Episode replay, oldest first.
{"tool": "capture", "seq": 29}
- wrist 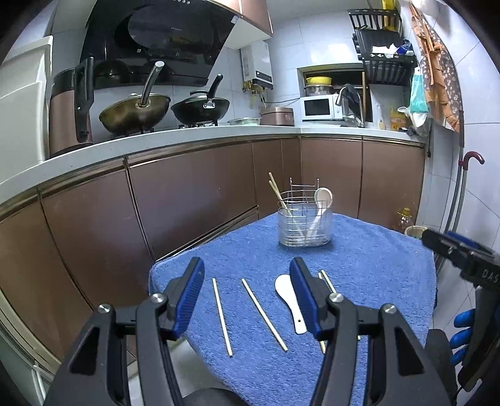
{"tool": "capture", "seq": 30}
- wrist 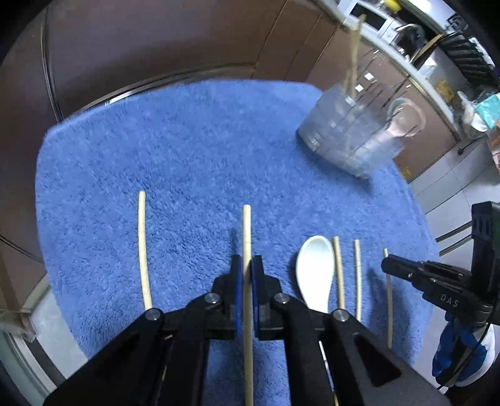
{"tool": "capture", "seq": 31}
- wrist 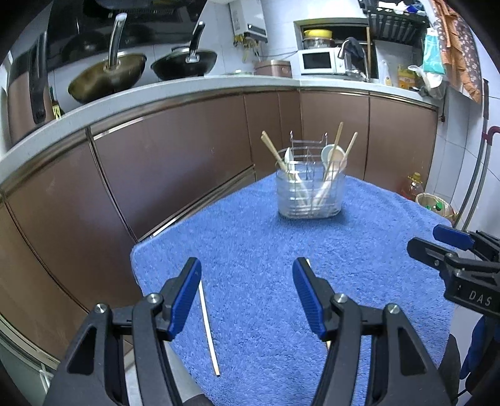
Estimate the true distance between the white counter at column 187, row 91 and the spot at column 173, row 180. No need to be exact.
26 cm
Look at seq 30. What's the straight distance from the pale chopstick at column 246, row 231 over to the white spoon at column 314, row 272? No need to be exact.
7 cm
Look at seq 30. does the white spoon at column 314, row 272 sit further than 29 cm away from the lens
No
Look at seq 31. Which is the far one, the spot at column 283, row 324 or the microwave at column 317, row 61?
The microwave at column 317, row 61
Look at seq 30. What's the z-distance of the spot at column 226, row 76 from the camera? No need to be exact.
43 cm
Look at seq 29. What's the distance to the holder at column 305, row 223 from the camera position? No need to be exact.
46 cm
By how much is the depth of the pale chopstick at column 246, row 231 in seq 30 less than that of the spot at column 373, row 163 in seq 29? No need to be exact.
88 cm
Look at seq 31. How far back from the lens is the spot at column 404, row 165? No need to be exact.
85 cm
